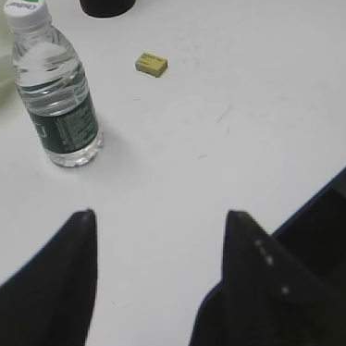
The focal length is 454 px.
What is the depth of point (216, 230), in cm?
38.6
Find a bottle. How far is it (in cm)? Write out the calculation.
Location: (56, 87)
Opposite edges: (18, 89), (84, 71)
Size in the image = √((84 − 18)² + (89 − 71)²) = 68 px
Actual size ≈ 5.6 cm
Distance from the camera = focal length × actual size / size in the image = 454 × 5.6 / 68 = 37.4 cm
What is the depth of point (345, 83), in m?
0.484
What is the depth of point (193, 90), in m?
0.500
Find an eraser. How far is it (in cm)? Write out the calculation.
Location: (151, 63)
Opposite edges: (137, 59), (166, 69)
Size in the image = √((166 − 137)² + (69 − 59)²) = 31 px
Actual size ≈ 3.6 cm
Distance from the camera = focal length × actual size / size in the image = 454 × 3.6 / 31 = 52.7 cm
